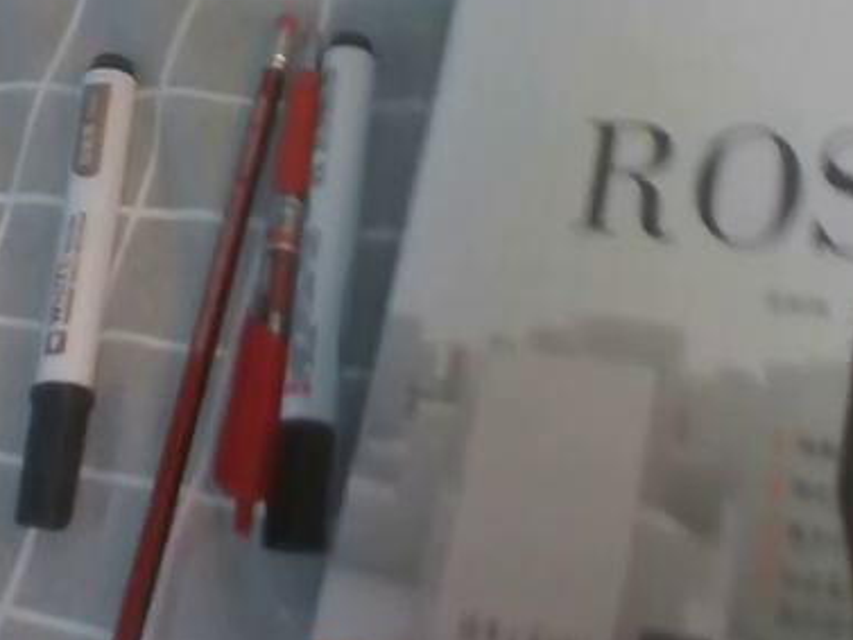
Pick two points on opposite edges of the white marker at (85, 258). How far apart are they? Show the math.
Actual size ~ 14.3 cm
Edges: (39, 528), (120, 58)
Size in pixels = sqrt((120 - 39)**2 + (528 - 58)**2) = 477 px
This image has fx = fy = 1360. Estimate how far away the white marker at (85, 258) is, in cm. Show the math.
Distance from the camera = focal length * actual size / size in pixels = 1360 * 14.3 / 477 = 40.8 cm
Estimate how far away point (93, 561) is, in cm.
36.2
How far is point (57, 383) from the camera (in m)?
0.379
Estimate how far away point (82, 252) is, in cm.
39.8
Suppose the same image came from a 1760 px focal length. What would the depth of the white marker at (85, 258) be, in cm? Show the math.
Distance from the camera = focal length * actual size / size in pixels = 1760 * 14.3 / 477 = 52.8 cm
